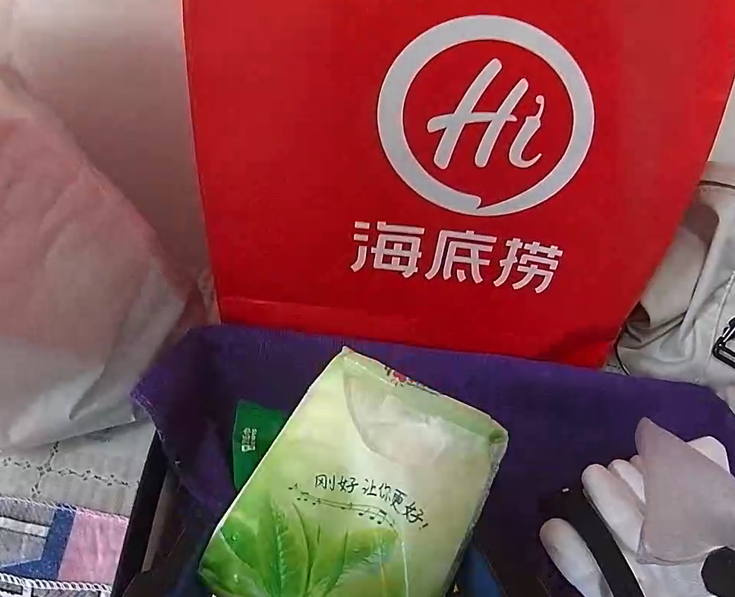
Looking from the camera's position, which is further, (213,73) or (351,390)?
(213,73)

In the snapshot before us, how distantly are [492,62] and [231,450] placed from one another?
200mm

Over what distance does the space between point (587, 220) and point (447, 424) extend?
135 millimetres

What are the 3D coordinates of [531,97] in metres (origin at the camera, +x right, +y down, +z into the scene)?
(0.062, -0.080, 0.160)

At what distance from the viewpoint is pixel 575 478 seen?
0.220 metres

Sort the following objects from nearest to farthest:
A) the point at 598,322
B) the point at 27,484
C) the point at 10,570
the point at 10,570
the point at 27,484
the point at 598,322

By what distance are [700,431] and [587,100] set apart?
0.708 feet

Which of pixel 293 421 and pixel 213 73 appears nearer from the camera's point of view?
pixel 293 421

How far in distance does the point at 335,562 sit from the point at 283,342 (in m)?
0.148

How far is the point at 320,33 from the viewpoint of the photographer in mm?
147

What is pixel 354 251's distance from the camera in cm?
20.7

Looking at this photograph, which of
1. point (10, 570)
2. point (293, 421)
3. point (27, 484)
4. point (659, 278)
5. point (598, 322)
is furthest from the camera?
point (659, 278)

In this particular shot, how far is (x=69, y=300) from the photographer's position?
16.5 centimetres

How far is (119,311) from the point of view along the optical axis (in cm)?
19.5

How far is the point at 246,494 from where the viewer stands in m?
0.101

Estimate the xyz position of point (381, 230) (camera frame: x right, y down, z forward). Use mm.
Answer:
(6, -29, 200)

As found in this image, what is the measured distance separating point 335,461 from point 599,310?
0.184 m

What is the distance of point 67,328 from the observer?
16.8cm

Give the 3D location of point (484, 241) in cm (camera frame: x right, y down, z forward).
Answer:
(5.1, -2.7, 20.3)

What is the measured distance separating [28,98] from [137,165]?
0.369 ft

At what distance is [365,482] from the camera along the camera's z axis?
0.325ft

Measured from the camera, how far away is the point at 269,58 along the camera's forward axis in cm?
15.3

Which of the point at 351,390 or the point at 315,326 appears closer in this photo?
the point at 351,390
